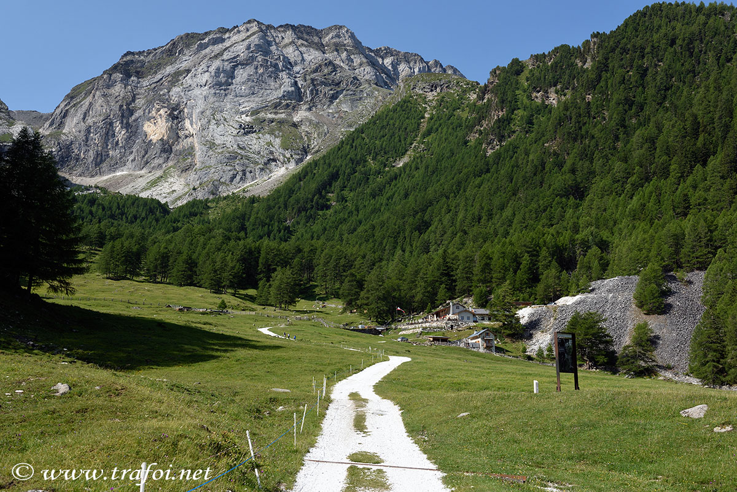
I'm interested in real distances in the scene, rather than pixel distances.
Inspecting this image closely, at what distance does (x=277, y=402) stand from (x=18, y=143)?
5028 centimetres

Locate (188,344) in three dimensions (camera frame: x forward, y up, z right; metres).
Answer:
(57.44, -14.35, -26.08)

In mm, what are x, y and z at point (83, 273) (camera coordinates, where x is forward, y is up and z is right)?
(55562, -3795, -39977)

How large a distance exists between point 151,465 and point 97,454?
6.82 feet

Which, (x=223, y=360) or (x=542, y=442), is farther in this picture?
(x=223, y=360)

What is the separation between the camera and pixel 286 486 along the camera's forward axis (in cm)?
1430

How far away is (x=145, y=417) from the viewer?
17781 mm

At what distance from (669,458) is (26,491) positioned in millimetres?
21657

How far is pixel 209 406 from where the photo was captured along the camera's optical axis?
24375mm

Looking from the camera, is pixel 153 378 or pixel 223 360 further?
pixel 223 360

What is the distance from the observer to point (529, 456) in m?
18.9

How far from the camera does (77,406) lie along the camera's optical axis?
17.8 m

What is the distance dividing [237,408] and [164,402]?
6.53m

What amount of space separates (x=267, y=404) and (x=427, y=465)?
16.4 m

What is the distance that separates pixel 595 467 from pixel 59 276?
60226 mm

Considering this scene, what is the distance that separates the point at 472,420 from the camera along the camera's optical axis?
2588 cm

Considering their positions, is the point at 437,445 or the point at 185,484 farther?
the point at 437,445

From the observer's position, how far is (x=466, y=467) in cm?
1730

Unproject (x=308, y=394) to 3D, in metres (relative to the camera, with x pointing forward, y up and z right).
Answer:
(35.22, -13.23, -5.39)

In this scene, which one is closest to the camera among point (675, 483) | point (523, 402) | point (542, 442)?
point (675, 483)

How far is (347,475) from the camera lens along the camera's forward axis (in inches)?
637

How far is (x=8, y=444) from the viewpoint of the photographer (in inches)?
517

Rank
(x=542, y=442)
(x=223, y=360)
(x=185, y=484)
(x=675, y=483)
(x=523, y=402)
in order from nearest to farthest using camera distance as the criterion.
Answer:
1. (x=185, y=484)
2. (x=675, y=483)
3. (x=542, y=442)
4. (x=523, y=402)
5. (x=223, y=360)
